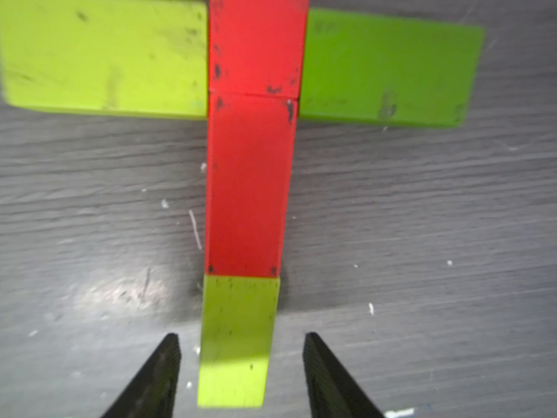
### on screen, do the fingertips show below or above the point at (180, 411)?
above

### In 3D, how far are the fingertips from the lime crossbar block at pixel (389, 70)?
10.7 cm

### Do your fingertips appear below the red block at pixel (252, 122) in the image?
yes

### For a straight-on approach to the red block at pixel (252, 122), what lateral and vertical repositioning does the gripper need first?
right by 0.1 cm, up by 7.8 cm

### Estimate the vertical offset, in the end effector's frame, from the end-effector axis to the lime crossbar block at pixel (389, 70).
up by 9.2 cm

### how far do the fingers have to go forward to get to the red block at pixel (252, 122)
1.5 cm

